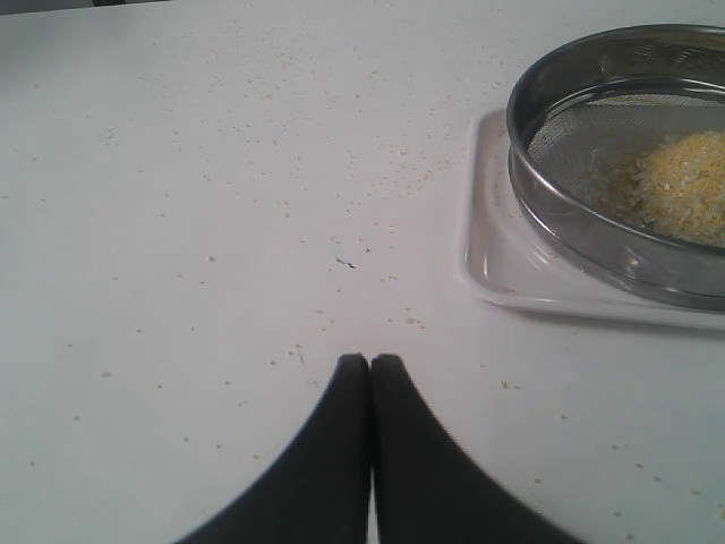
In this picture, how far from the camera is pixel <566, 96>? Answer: 396 mm or so.
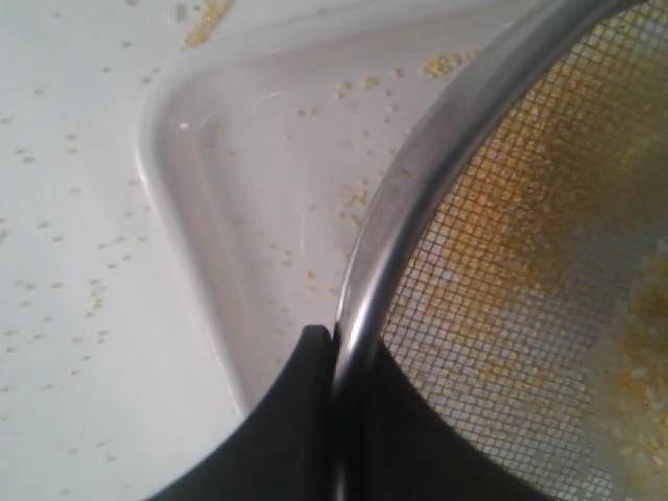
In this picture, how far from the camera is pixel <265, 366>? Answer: 184 mm or so.
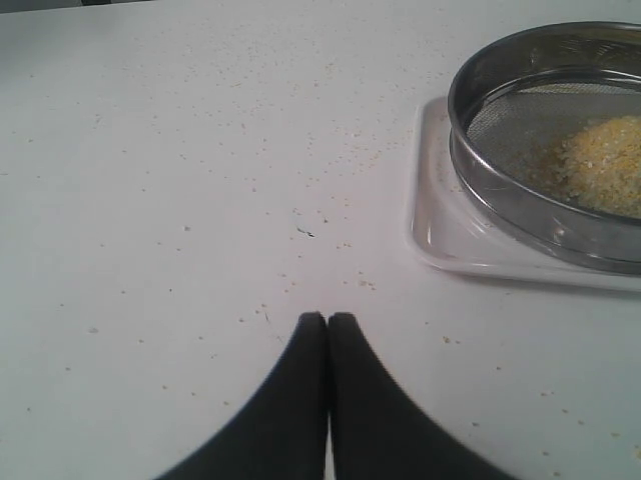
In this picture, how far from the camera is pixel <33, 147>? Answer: 440 mm or so.
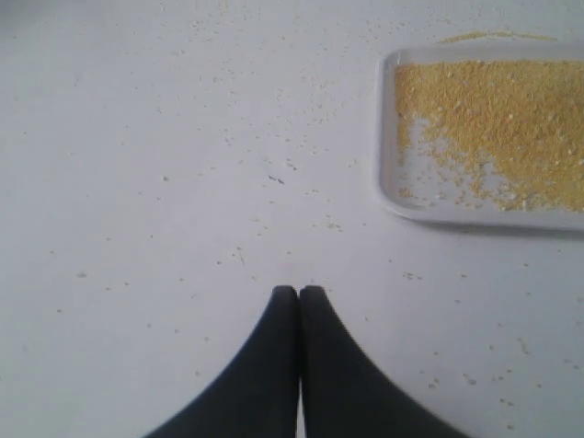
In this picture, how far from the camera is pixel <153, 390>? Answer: 237 mm or so.
